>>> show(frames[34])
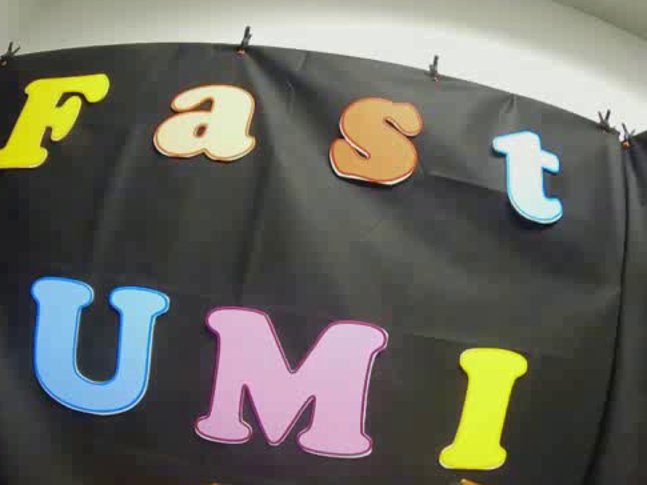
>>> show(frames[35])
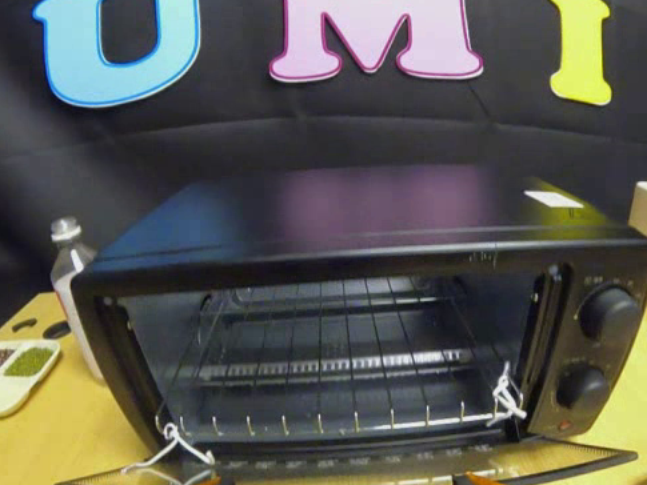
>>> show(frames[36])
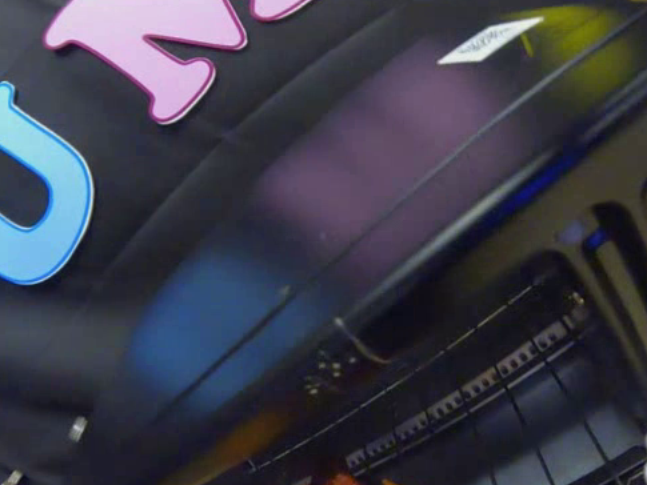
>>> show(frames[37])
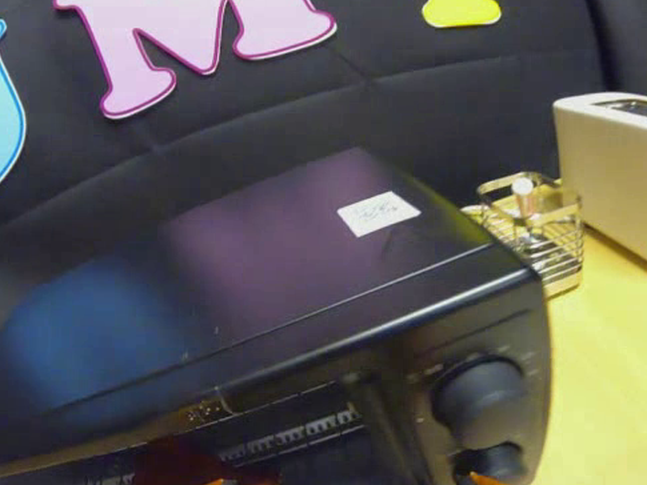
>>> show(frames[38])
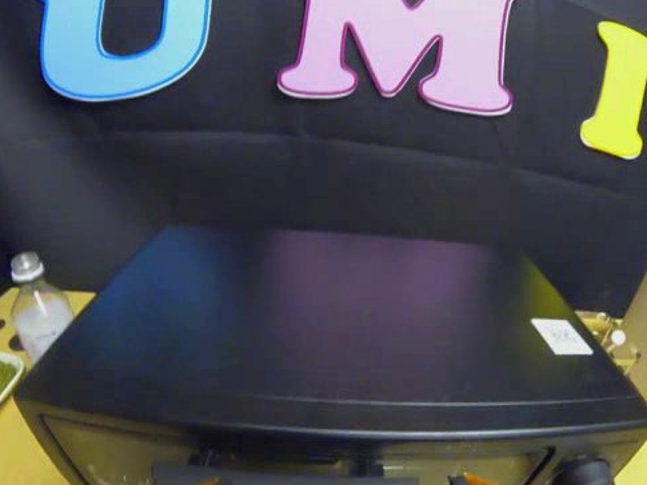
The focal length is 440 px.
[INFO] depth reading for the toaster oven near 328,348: 21 centimeters
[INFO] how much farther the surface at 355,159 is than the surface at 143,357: 45 centimeters
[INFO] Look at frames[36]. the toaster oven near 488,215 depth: 7 centimeters
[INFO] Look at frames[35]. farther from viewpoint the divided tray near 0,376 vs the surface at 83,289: The divided tray near 0,376
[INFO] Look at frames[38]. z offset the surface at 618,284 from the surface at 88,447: 58 centimeters
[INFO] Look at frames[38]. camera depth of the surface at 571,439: 16 centimeters
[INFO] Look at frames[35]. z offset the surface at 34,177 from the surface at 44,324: 11 centimeters
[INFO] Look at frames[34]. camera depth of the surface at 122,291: 82 centimeters
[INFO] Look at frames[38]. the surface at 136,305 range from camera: 24 centimeters
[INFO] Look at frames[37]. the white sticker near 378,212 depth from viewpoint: 19 centimeters
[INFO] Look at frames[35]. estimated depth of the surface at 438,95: 69 centimeters
